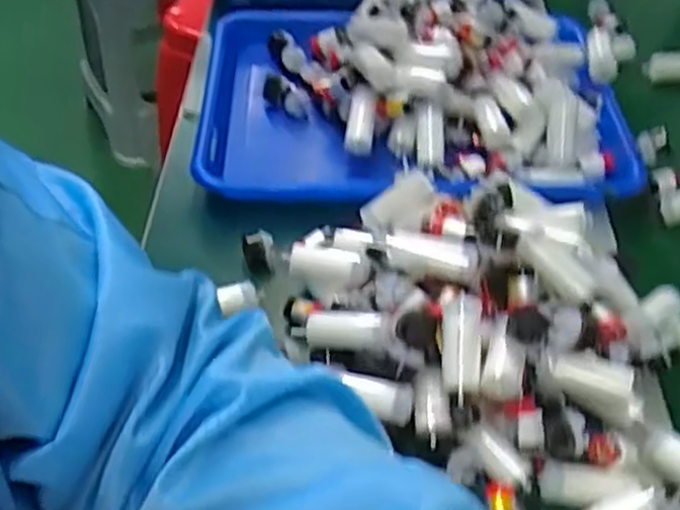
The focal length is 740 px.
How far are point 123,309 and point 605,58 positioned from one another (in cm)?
50.7

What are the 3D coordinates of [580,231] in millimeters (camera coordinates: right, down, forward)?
(146, -13, 457)

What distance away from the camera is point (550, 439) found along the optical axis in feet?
1.25

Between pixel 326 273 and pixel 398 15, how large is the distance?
241 mm

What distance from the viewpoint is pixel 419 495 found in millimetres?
258

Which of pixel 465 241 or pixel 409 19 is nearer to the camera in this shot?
pixel 465 241

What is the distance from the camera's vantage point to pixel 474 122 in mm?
591

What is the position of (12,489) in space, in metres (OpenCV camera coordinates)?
(-0.132, 0.094, 0.288)

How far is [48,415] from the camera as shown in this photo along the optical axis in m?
0.28

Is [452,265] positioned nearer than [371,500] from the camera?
No

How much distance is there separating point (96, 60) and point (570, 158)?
1.59 meters

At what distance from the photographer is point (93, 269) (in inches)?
11.57

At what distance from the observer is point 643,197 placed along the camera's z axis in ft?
1.82

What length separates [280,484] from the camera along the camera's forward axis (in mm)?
280

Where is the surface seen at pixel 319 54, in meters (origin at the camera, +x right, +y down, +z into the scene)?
(-0.018, -0.168, 0.646)

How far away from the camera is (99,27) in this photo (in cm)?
180.5

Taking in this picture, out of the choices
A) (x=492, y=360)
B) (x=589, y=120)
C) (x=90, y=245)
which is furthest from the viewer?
(x=589, y=120)

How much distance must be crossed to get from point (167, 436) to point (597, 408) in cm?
23.5

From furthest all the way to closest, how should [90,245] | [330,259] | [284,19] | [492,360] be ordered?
[284,19]
[330,259]
[492,360]
[90,245]

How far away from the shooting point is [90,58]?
6.340 ft

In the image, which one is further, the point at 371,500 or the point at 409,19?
the point at 409,19

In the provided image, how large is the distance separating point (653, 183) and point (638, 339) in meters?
0.20

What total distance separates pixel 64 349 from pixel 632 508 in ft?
0.90
